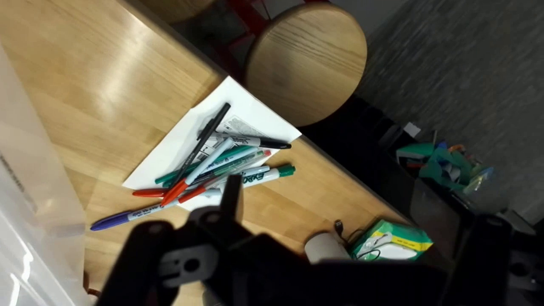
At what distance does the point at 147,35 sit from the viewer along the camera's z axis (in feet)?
1.026

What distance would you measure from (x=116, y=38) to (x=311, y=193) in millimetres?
391

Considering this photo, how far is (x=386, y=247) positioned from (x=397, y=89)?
109.5 cm

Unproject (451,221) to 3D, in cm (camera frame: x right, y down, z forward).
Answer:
(7.3, 2.8, 12.7)

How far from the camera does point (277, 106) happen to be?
2.618 feet

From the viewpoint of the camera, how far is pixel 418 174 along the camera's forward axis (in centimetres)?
140.2

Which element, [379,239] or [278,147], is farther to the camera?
[379,239]

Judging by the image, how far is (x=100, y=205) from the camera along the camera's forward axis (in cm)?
42.9

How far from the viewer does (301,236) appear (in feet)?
2.138

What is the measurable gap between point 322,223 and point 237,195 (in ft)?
1.771

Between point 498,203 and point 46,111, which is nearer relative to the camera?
point 46,111

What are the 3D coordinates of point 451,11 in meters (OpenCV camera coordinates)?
(0.790, -0.623, 1.374)

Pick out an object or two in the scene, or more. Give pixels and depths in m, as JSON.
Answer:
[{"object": "white mug", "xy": [323, 247], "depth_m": 0.650}, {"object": "stool", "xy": [310, 63], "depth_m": 0.750}, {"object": "green packet", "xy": [395, 239], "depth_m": 0.687}]

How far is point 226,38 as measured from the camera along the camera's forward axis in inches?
48.77

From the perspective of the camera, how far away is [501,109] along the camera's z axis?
1901mm

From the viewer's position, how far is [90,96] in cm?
33.1

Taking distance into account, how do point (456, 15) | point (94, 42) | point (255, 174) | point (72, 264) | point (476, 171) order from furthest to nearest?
point (476, 171) > point (456, 15) > point (255, 174) > point (72, 264) > point (94, 42)

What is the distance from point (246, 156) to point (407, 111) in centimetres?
148.3
